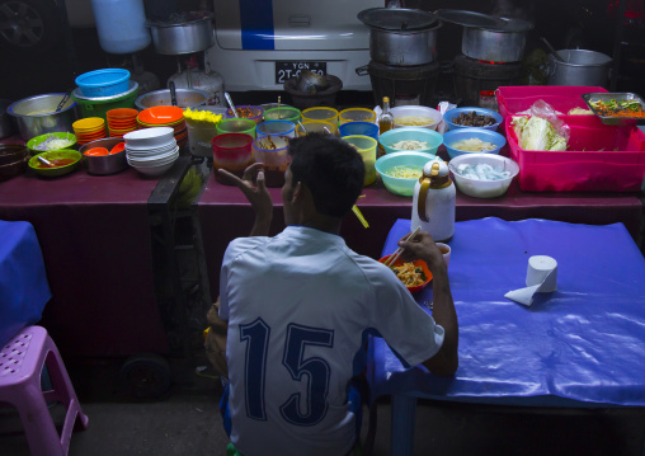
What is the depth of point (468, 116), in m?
3.582
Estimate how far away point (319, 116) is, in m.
3.607
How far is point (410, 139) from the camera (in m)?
3.395
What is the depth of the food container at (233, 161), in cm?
317.2
